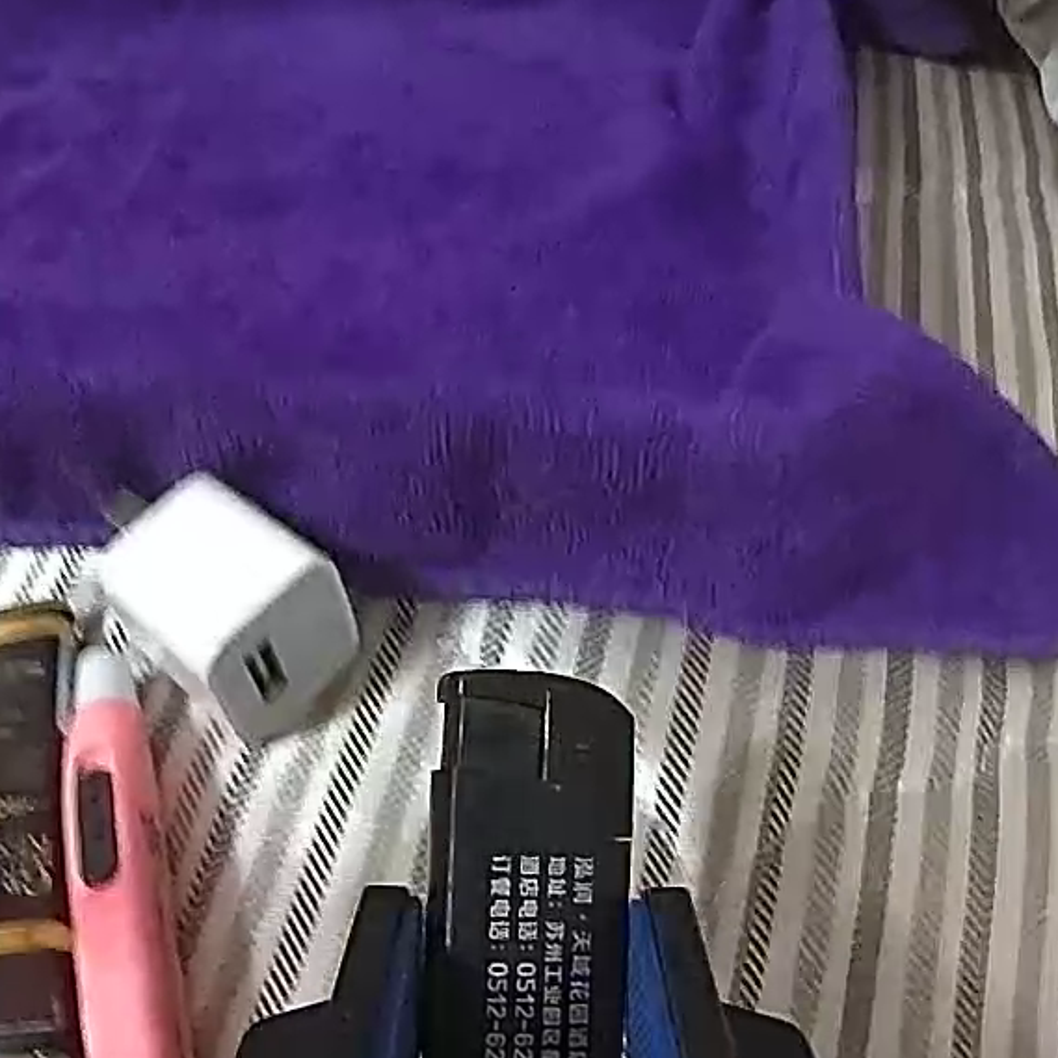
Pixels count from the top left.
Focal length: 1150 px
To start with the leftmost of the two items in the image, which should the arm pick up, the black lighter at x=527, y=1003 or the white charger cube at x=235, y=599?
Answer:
the white charger cube
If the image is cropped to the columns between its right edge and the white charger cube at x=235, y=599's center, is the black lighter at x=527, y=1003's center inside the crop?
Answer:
yes
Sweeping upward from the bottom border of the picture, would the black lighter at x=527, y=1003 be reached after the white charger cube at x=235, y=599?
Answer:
no
